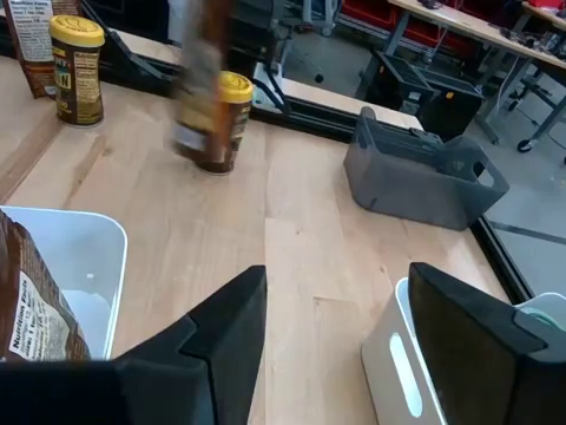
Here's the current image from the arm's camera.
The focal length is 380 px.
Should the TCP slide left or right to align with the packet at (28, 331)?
Left.

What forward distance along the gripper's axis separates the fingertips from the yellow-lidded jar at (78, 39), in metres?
0.313 metres.

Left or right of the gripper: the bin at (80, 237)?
Left.

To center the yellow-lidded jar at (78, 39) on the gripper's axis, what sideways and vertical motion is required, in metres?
Left: 0.228 metres and up: 0.085 metres.

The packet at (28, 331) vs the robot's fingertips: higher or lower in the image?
Lower.

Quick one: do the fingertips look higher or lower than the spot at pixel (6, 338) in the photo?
Higher.

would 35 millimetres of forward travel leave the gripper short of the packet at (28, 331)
Yes.

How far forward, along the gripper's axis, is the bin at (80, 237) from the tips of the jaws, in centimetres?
13.7 centimetres.

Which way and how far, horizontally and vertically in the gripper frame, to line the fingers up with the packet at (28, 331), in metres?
Left: 0.136 metres and down: 0.057 metres.

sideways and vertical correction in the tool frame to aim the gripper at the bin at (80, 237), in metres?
Left: 0.157 metres and down: 0.049 metres.

